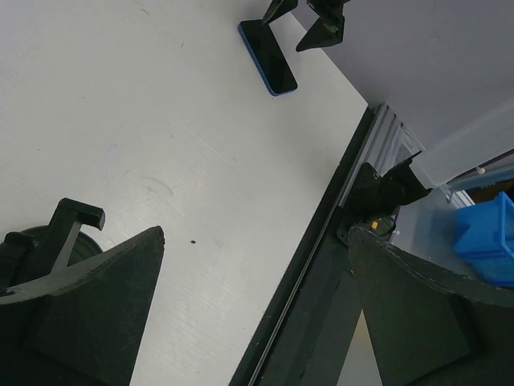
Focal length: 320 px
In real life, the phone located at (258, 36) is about 5.8 inches long.
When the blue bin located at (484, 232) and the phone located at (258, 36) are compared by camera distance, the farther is the blue bin.
